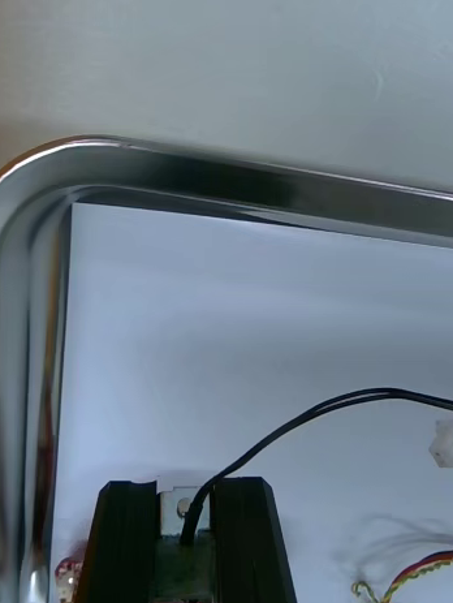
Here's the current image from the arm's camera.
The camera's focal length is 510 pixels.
Q: From the camera's point of view, is the metal tray at (x=152, y=162) more than 200 mm away? Reply YES or NO.
A: NO
Q: Given the surface at (x=212, y=276) and the surface at (x=85, y=112), return the one farther from the camera.
A: surface at (x=212, y=276)
Q: Please report the distance between the lens and the surface at (x=430, y=470). Report lengths in mm. Number only.
A: 223
Q: Of the surface at (x=141, y=0) and the surface at (x=155, y=395), which one is farther from the camera?
A: surface at (x=155, y=395)
Q: The surface at (x=284, y=64) is how far from the camera, in mm? Number only.
A: 145
Q: What is the depth value of the surface at (x=86, y=121), in mm? Number only.
A: 146
